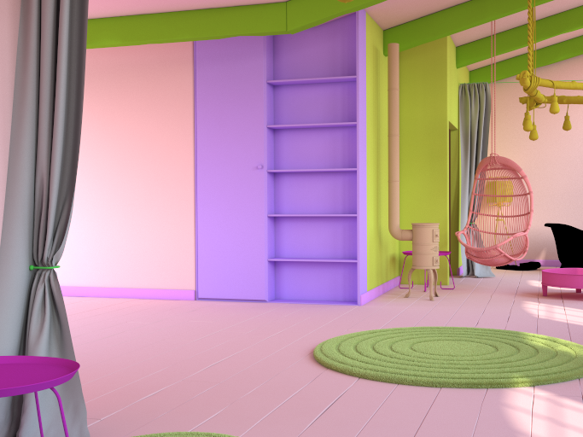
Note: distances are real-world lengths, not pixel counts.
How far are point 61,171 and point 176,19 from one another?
14.0 ft

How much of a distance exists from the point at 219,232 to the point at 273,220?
59cm

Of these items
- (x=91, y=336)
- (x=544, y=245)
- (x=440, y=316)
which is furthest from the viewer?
(x=544, y=245)

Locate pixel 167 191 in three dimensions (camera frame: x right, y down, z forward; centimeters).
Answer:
(-136, -30, 838)

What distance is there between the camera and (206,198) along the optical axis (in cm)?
821

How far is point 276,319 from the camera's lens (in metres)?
6.85

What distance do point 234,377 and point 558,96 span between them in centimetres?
587

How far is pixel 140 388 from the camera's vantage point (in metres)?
4.30

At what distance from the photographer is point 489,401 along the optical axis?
3923 mm

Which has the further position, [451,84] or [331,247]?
[451,84]

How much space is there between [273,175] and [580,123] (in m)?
6.31

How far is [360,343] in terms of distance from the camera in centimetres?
532

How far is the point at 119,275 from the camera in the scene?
8.60 m

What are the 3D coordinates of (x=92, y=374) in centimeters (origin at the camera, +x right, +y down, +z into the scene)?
(-122, 96, 469)

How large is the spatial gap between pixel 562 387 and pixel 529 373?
8.0 inches

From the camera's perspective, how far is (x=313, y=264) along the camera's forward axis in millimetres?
8107

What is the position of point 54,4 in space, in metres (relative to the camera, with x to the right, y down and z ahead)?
(-1.07, -0.97, 3.46)

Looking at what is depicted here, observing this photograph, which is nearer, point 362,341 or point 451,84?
point 362,341

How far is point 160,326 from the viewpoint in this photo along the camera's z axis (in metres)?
6.54

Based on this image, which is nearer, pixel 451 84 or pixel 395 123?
pixel 395 123

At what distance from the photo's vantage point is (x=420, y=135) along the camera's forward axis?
9669 millimetres

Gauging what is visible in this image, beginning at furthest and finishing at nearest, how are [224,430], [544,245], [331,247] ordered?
1. [544,245]
2. [331,247]
3. [224,430]

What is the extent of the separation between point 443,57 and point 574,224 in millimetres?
4278
